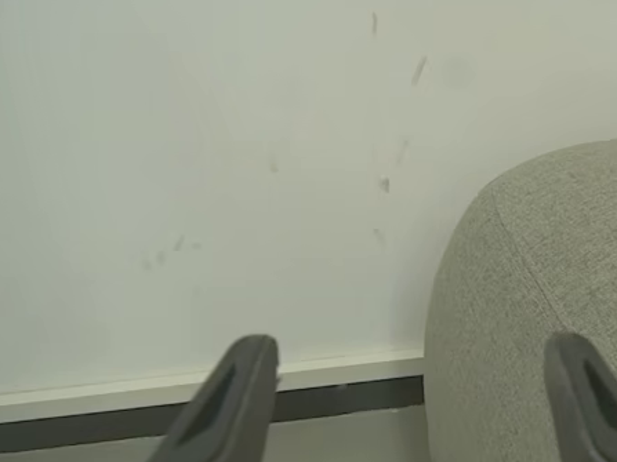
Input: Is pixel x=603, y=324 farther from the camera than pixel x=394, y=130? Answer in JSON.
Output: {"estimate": false}
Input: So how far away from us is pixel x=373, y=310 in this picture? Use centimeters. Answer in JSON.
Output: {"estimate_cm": 60.6}
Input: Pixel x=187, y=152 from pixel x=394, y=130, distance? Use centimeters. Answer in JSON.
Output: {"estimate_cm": 15.7}
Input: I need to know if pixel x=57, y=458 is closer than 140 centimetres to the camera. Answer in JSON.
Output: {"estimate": true}
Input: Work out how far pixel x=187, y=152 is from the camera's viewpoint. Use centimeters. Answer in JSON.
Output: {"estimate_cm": 54.7}
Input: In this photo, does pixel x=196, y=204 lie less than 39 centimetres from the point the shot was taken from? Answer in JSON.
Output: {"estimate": false}
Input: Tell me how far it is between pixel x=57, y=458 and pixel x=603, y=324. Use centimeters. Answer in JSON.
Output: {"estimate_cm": 57.0}
